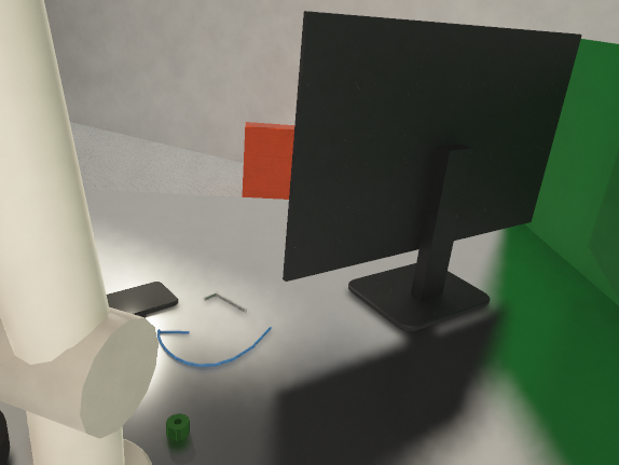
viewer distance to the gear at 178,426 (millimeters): 614
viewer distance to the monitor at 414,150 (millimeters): 817
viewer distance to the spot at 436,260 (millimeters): 911
